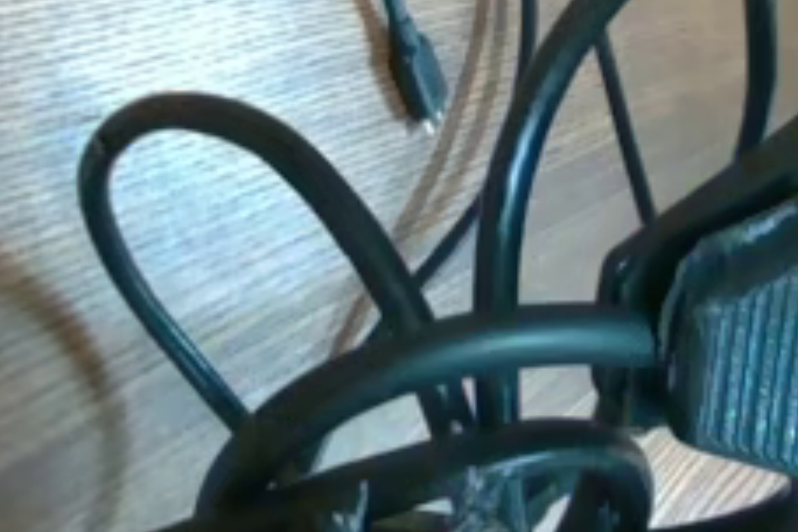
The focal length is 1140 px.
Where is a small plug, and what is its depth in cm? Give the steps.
Position in the image: (418, 71)
Opposite edges: (400, 22), (435, 125)
Size in pixels = √((435 − 400)² + (125 − 22)²) = 109 px
Actual size ≈ 3.2 cm
Distance = focal length × actual size / size in pixels = 1140 × 3.2 / 109 = 33.5 cm
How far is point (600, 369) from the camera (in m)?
0.106
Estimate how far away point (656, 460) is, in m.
0.450
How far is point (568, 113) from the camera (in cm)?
40.5
